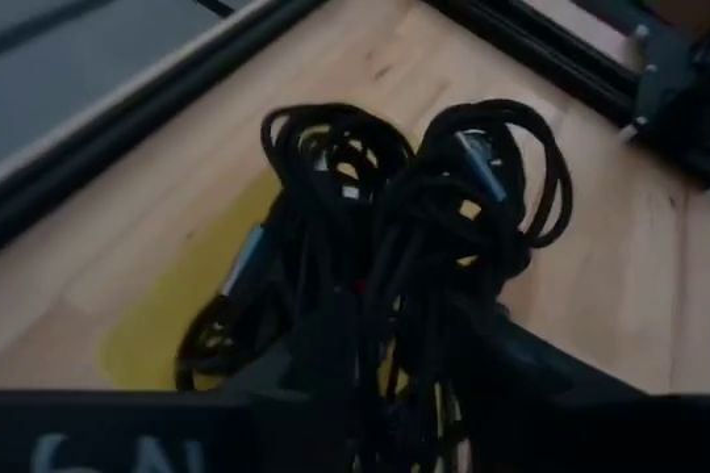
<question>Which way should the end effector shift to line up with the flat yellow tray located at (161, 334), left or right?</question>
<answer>Left</answer>
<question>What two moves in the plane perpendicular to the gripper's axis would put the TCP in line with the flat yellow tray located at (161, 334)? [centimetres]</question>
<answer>11.8 cm to the left; 6.5 cm down</answer>
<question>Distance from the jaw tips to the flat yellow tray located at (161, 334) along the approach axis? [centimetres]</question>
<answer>9.3 cm</answer>
